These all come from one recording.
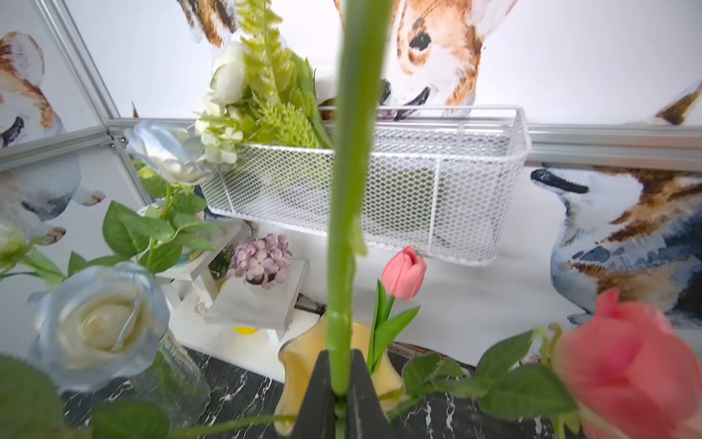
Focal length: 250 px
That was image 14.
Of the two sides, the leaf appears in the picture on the right.
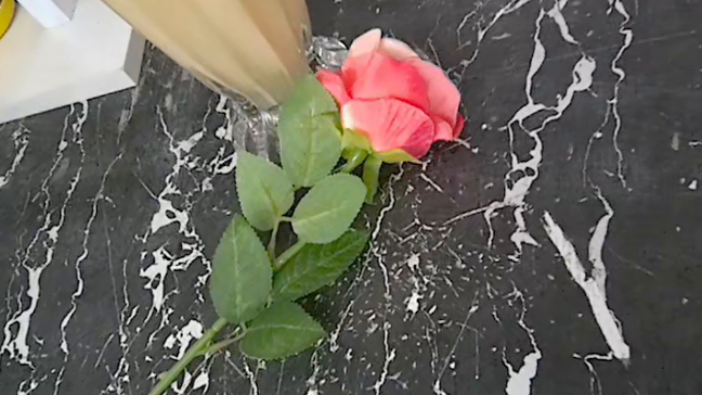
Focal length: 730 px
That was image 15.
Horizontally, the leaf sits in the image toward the left.
